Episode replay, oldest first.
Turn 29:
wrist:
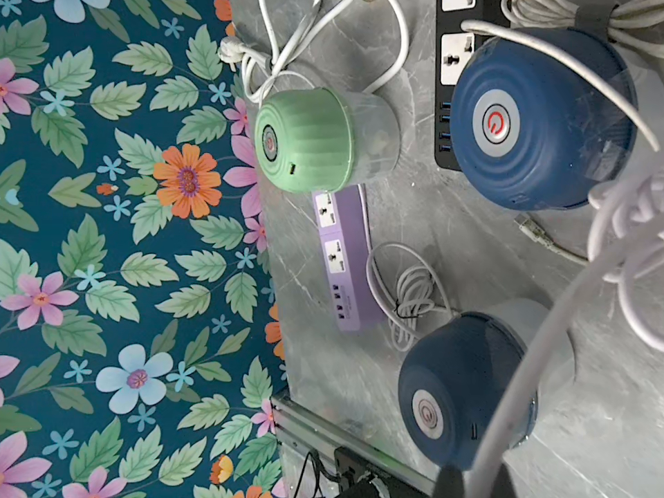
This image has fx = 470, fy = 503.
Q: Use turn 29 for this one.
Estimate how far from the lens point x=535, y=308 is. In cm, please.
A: roughly 32.6 centimetres
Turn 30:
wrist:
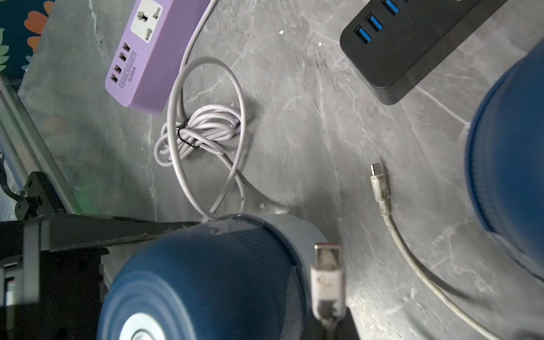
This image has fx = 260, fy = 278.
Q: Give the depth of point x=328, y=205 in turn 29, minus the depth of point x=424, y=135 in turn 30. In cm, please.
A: 37.2 centimetres
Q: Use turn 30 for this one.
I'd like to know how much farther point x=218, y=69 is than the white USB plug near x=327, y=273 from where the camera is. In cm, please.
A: roughly 18.6 centimetres
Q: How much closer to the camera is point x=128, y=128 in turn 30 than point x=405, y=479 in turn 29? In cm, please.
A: 21.2 centimetres
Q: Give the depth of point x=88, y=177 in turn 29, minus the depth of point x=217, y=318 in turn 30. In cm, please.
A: 63.2 centimetres
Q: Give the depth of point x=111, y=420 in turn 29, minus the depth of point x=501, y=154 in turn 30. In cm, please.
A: 70.4 centimetres
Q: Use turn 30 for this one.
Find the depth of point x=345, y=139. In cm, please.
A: roughly 18.7 centimetres
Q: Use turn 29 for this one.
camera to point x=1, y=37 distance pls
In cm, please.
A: roughly 68.2 centimetres
